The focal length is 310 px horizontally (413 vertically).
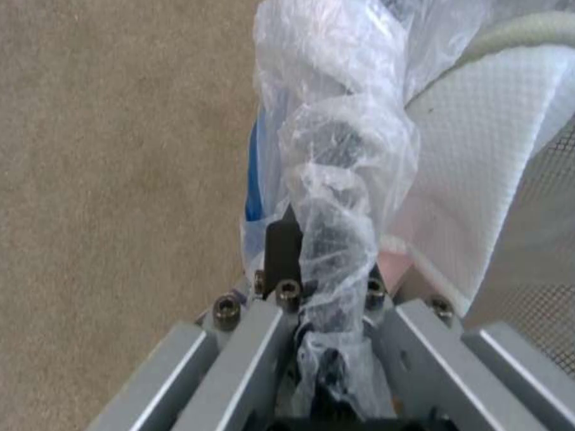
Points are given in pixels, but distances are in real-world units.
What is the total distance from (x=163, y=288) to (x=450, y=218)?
358 mm

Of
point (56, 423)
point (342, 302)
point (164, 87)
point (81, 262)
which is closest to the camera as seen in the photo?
point (342, 302)

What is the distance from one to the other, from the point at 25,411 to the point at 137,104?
336 mm

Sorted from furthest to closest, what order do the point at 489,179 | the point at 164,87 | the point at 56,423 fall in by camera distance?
the point at 164,87
the point at 56,423
the point at 489,179

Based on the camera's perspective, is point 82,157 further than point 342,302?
Yes

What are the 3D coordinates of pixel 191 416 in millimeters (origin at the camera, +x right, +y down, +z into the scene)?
(-20, 31, 62)

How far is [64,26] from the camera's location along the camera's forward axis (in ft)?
1.552

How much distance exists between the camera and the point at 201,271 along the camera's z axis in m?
0.428

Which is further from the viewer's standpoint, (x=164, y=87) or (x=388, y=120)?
(x=164, y=87)

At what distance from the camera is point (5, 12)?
0.460m

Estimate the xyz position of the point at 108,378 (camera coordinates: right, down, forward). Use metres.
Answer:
(-0.222, 0.152, 0.374)

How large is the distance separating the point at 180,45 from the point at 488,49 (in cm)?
47.8

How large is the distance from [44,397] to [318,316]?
16.98 inches

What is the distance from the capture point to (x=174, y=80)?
490mm

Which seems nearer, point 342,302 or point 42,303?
point 342,302

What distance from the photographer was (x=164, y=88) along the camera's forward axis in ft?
1.587

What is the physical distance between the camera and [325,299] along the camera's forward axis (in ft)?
0.325

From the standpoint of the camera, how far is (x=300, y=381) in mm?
94

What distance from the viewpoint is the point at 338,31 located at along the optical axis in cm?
10.8

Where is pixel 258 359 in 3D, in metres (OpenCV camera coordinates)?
(-0.007, 0.026, 0.074)

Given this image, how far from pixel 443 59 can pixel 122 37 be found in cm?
51.1

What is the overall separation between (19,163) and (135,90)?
176mm

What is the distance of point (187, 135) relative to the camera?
0.475 metres
